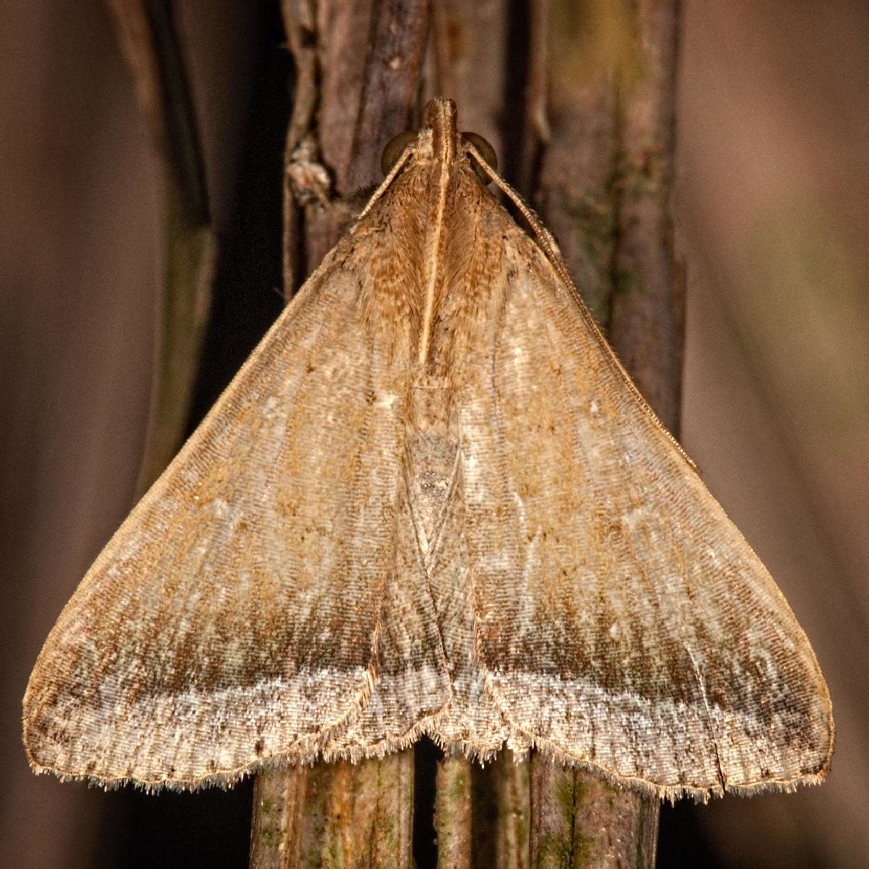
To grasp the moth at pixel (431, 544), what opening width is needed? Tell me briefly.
1.4 cm
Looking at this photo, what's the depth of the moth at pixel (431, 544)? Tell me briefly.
Maybe 2.7 cm.
